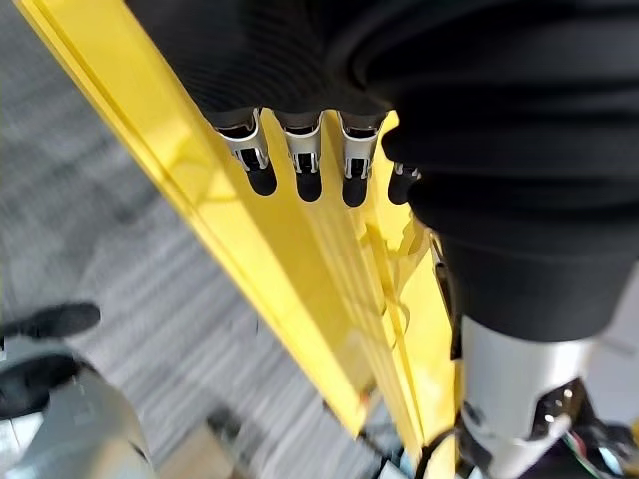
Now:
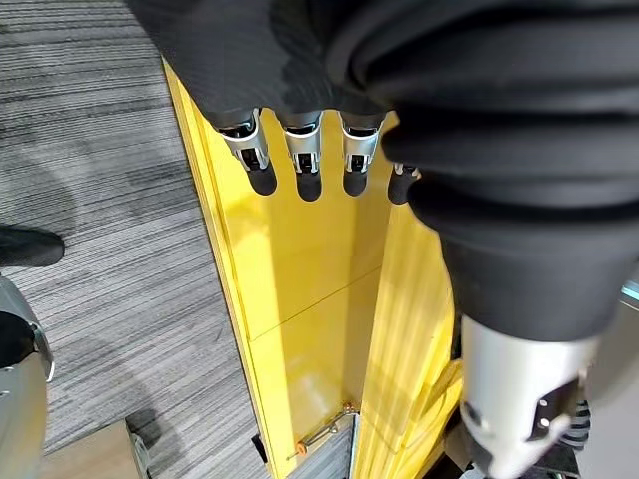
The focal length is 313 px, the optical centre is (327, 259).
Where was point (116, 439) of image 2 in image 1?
[203, 439]
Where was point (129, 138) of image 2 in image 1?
[104, 187]
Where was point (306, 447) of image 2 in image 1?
[370, 394]
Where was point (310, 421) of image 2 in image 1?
[366, 370]
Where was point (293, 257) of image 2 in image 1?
[289, 239]
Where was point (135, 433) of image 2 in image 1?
[219, 429]
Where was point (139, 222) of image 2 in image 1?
[145, 255]
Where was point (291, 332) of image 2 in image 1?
[315, 304]
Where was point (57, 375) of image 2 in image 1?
[135, 403]
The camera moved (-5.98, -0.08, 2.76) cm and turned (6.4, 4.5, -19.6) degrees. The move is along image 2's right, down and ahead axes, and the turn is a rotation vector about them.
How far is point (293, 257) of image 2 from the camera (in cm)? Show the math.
In image 1: (289, 239)
Lens distortion: small
Corrected for the turn = (289, 239) rotated by (-6.4, -4.5, 19.6) degrees = (267, 257)
Parallax in x = 267 - 293 = -26 px
Pixels from centre = 267 - 327 = -60 px
Depth = (focal length · move right - pixels from centre · move ahead) / parallax = (313 · (-5.98) - (-60) · 2.76) / (-26) = (-1871.74 - (-165.6)) / (-26) = -1706.14 / (-26) = 65.6 cm
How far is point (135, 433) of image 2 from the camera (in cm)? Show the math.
In image 1: (219, 429)
Lens distortion: small
Corrected for the turn = (219, 429) rotated by (-6.4, -4.5, 19.6) degrees = (120, 428)
Parallax in x = 120 - 135 = -15 px
Pixels from centre = 120 - 327 = -207 px
Depth = (focal length · move right - pixels from centre · move ahead) / parallax = (313 · (-5.98) - (-207) · 2.76) / (-15) = (-1871.74 - (-571.32)) / (-15) = -1300.42 / (-15) = 86.7 cm
